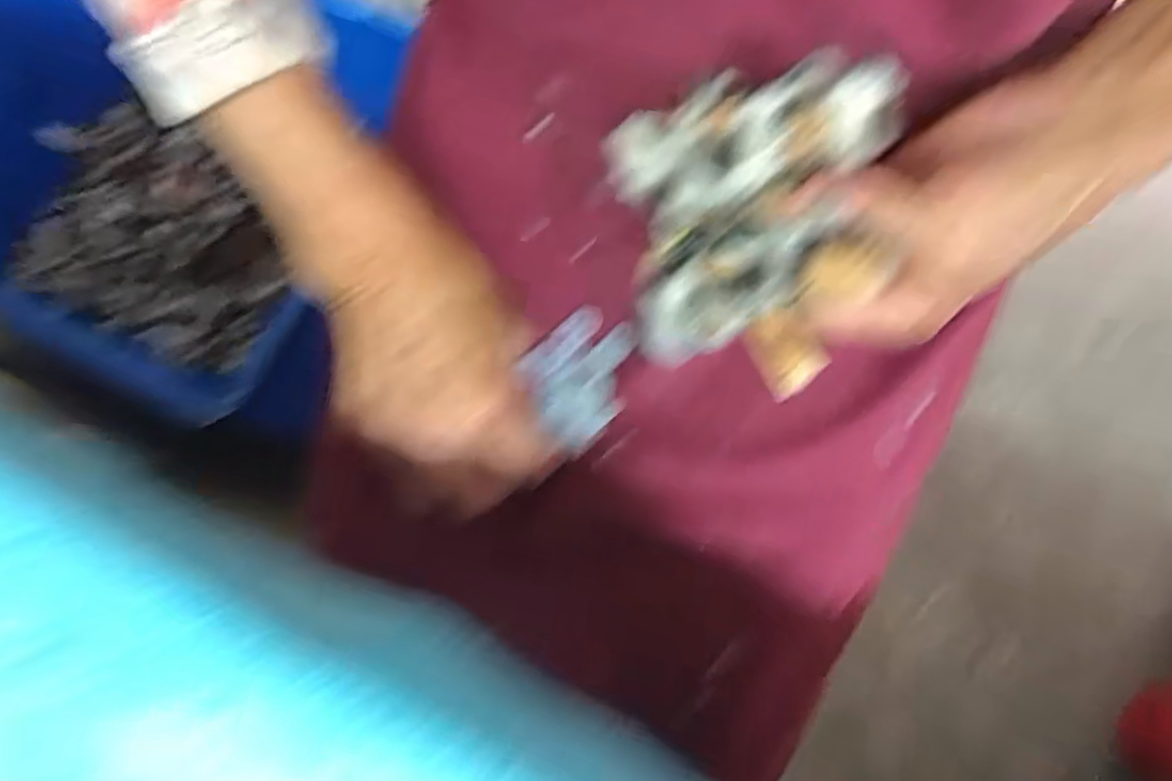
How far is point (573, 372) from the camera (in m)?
0.36
